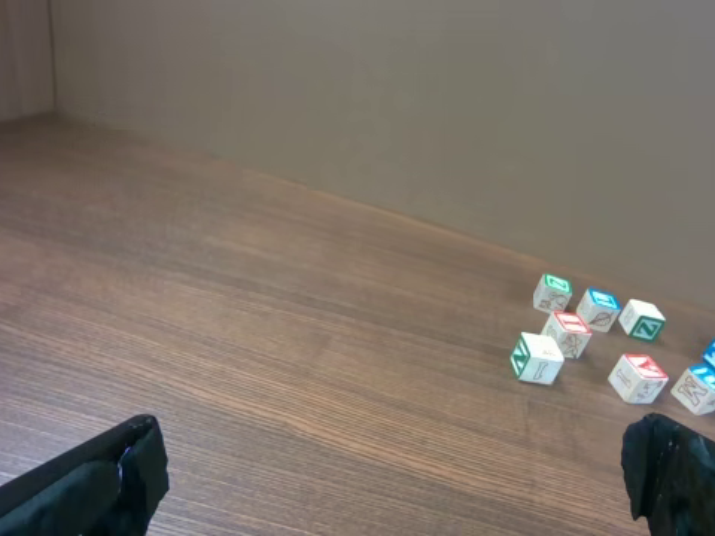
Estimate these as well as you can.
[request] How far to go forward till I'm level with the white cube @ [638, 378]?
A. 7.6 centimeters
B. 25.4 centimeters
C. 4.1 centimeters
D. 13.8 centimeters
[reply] B. 25.4 centimeters
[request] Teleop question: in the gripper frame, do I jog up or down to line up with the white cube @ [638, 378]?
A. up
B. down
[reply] B. down
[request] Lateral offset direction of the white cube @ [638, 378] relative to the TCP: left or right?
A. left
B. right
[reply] B. right
